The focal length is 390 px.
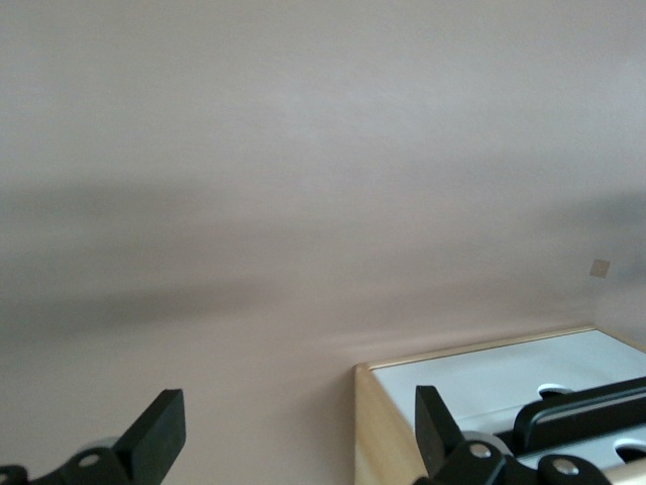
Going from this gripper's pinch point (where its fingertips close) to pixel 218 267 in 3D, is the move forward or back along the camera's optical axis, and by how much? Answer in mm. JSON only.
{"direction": "forward", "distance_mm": 207}

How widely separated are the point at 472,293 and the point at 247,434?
0.30m

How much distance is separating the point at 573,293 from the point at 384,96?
14.35 inches

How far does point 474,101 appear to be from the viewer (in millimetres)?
398

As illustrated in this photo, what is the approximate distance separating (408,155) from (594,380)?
12.25 inches

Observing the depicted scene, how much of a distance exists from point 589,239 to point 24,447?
65.9 centimetres

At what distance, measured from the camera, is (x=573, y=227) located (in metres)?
0.48

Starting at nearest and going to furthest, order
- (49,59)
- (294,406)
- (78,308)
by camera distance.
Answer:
(49,59), (78,308), (294,406)

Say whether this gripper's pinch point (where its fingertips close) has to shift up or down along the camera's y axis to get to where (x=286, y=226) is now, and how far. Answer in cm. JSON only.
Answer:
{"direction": "up", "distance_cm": 8.2}

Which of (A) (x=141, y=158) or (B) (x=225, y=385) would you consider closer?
(A) (x=141, y=158)

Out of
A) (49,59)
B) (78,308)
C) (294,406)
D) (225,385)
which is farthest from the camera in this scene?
(294,406)

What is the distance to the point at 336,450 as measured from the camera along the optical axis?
46.6cm

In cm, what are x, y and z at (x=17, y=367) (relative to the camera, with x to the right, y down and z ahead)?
(-27.4, 10.7, 34.5)

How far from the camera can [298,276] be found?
15.58 inches

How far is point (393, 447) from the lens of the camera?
0.35 metres

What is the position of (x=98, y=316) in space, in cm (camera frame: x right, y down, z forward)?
(-20.7, 6.3, 35.2)

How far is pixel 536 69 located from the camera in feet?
1.34

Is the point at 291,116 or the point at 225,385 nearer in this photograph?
the point at 291,116

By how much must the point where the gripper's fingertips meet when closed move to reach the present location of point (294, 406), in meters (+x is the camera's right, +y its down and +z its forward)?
(-0.025, 0.116, 0.270)

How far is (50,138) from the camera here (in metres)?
0.31

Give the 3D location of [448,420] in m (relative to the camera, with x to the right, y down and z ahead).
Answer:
(0.038, 0.054, 0.121)

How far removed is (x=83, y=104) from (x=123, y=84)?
3.5 centimetres

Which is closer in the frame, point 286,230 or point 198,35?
point 198,35

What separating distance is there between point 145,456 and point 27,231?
0.942 ft

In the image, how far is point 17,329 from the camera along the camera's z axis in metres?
0.34

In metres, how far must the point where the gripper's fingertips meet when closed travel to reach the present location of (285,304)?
0.24

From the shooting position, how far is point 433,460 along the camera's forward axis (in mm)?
121
